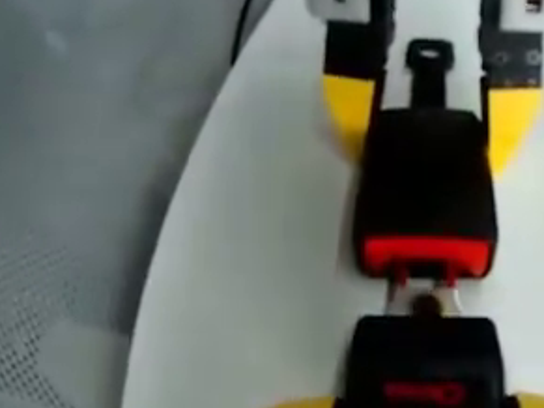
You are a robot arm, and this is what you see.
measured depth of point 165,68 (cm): 24.3
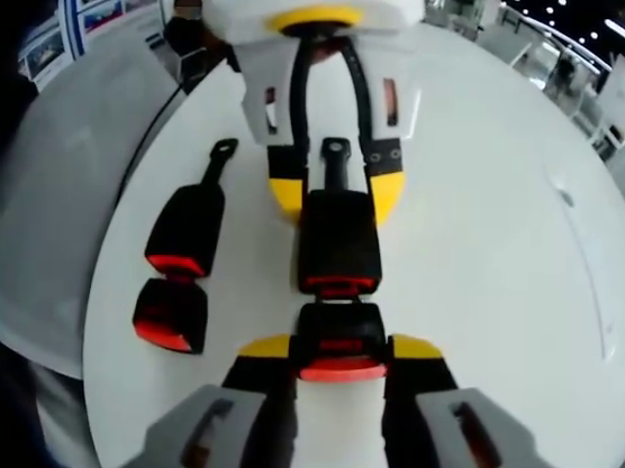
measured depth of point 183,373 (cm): 12.8
